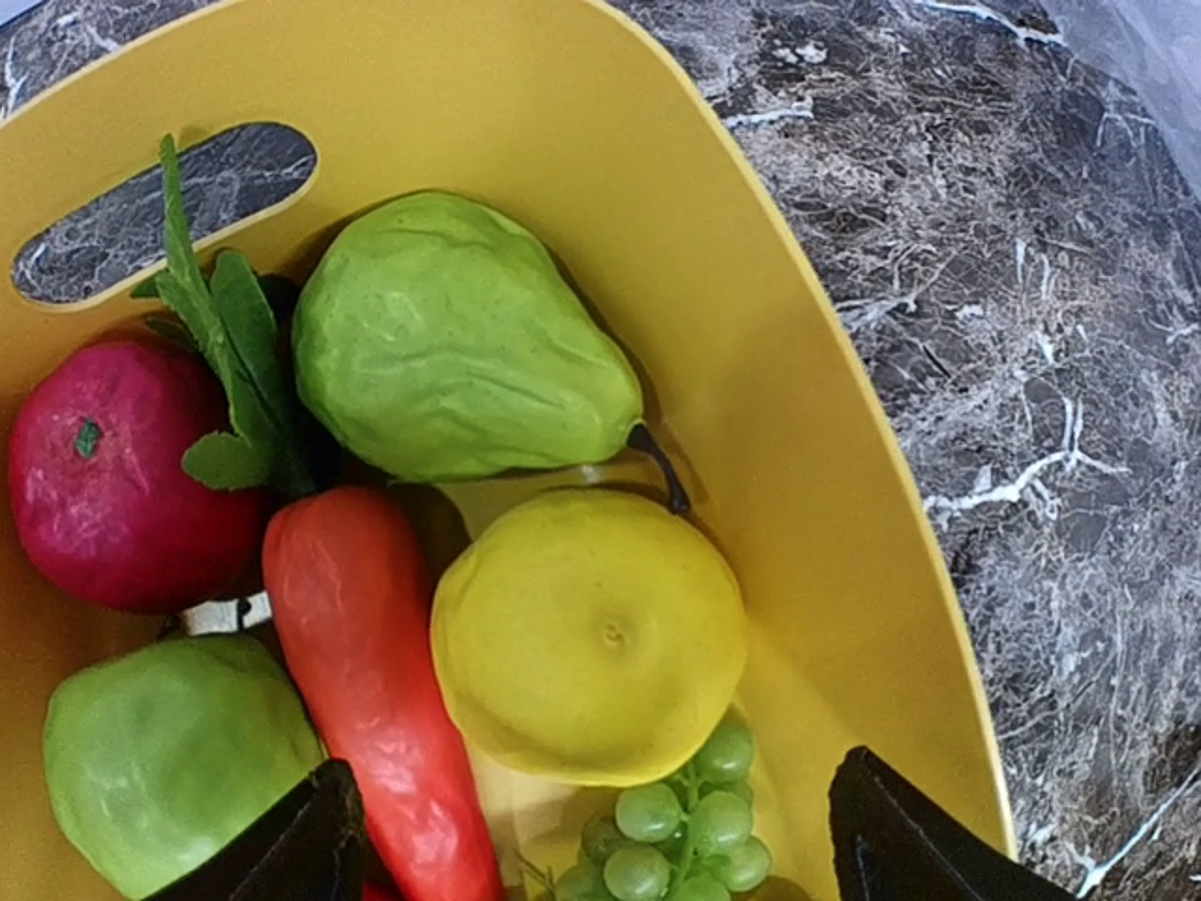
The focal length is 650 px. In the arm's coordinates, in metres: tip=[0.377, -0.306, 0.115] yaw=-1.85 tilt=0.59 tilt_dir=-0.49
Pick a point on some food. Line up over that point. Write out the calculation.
Food: at (590, 620)
Where the gripper would land: (579, 744)
Offset right in the image ≈ 0.003 m
Offset up in the image ≈ 0.026 m
Image right, in the arm's axes = (cos(yaw), sin(yaw)) = (cos(-1.85), sin(-1.85)) = (-0.276, -0.961)
Image up, in the arm's axes = (-sin(yaw), cos(yaw)) = (0.961, -0.276)
Move = offset right × image right + offset up × image up = 0.003 × (-0.276, -0.961) + 0.026 × (0.961, -0.276) = (0.024, -0.010) m
Target = tip + move = (0.377, -0.306) + (0.024, -0.010) = (0.401, -0.316) m
Distance to move = √(0.024² + (-0.010)²) = 0.026 m
Lined up before the move (within 0.02 m)? 0.026 ≥ 0.02, so no
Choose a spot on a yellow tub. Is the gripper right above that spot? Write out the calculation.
Yellow tub: at (539, 107)
Where the gripper would land: (579, 744)
Offset right in the image ≈ -0.009 m
Offset up in the image ≈ 0.126 m
Image right, in the arm's axes = (cos(yaw), sin(yaw)) = (cos(-1.85), sin(-1.85)) = (-0.276, -0.961)
Image up, in the arm's axes = (-sin(yaw), cos(yaw)) = (0.961, -0.276)
Move = offset right × image right + offset up × image up = -0.009 × (-0.276, -0.961) + 0.126 × (0.961, -0.276) = (0.124, -0.026) m
Target = tip + move = (0.377, -0.306) + (0.124, -0.026) = (0.501, -0.332) m
Distance to move = √(0.124² + (-0.026)²) = 0.127 m
Lined up (within 0.02 m)? 0.127 ≥ 0.02, so no
